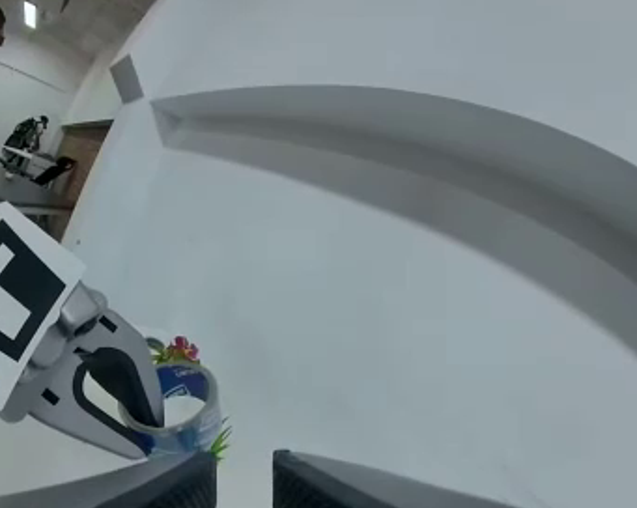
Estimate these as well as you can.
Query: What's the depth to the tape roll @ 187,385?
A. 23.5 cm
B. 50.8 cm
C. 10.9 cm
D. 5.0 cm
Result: A
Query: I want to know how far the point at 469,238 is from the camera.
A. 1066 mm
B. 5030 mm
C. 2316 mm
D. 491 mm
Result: D
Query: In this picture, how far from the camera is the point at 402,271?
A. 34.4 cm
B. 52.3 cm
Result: B
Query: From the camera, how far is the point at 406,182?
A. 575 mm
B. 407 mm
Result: A
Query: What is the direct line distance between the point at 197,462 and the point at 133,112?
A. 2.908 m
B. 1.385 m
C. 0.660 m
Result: B
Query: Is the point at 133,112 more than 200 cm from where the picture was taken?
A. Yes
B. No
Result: B
